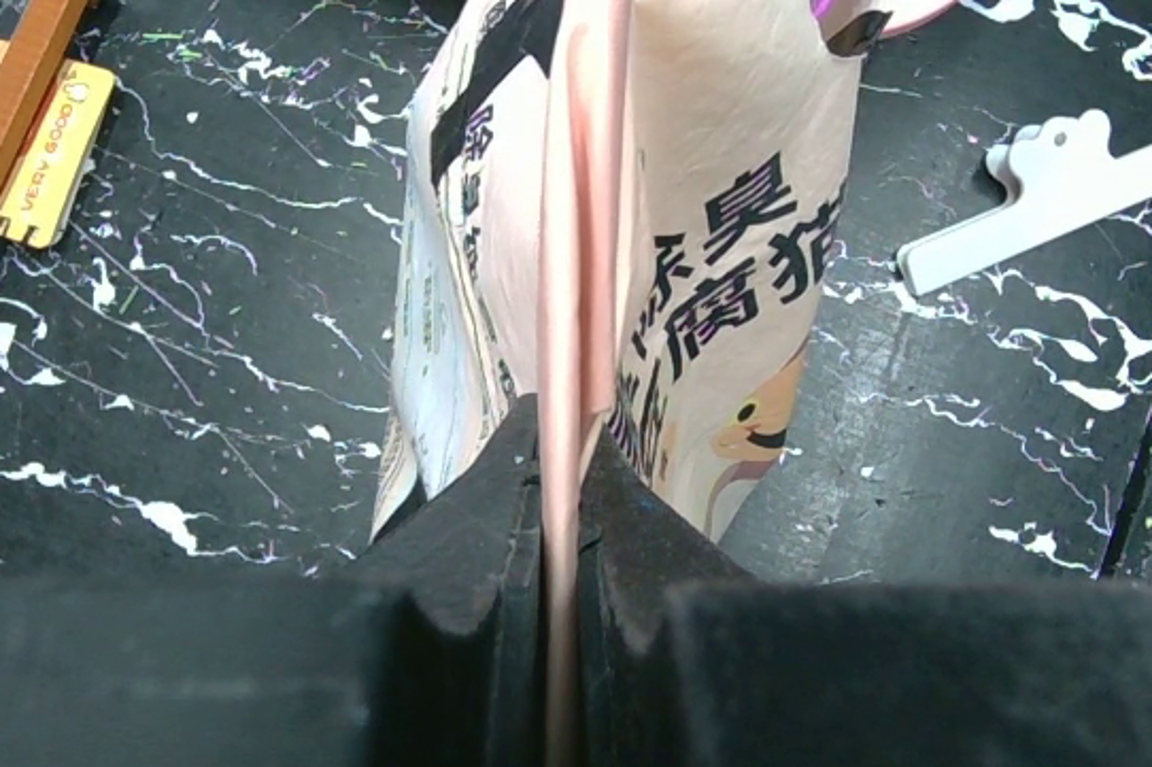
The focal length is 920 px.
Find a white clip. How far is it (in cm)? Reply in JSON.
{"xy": [1070, 183], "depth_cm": 36.7}
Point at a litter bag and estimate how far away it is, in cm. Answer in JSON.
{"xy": [744, 60], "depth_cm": 14.9}
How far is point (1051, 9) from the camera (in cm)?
39.2
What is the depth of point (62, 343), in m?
0.377
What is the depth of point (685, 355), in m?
0.211
